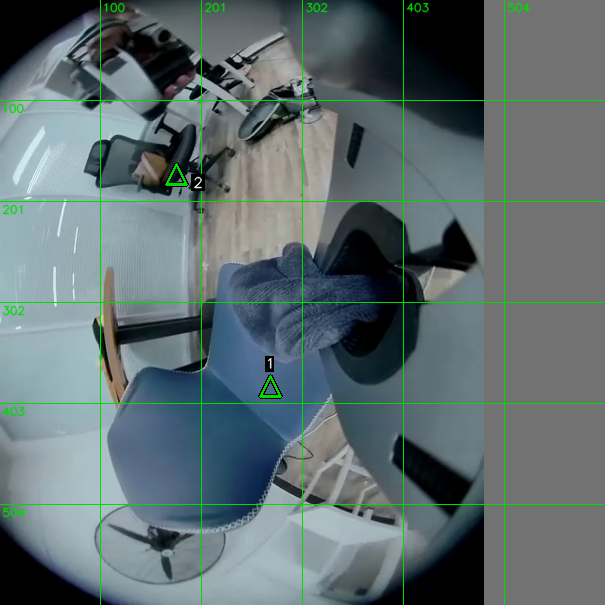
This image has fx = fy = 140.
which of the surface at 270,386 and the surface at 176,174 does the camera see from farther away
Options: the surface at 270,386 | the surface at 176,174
the surface at 176,174
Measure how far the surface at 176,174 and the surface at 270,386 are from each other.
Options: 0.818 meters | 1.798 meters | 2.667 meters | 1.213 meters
1.213 meters
